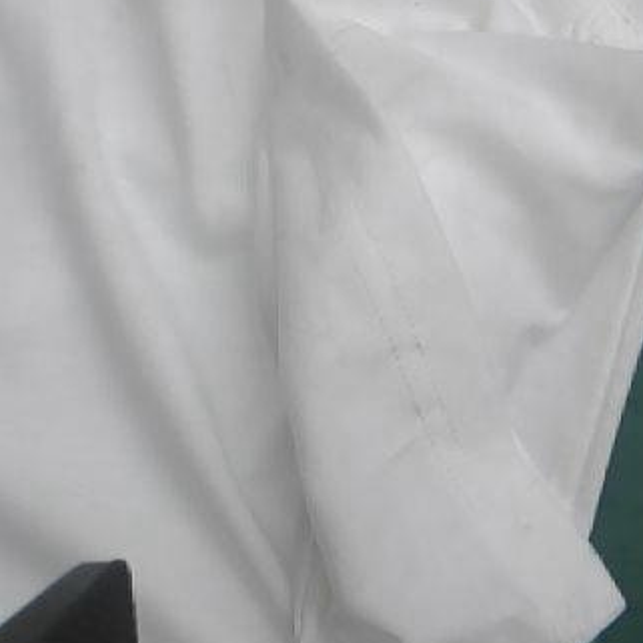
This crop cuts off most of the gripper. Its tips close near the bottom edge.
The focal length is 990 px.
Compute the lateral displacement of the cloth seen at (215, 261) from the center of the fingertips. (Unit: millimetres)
left: 44
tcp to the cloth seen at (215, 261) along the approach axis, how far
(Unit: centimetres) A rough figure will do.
14
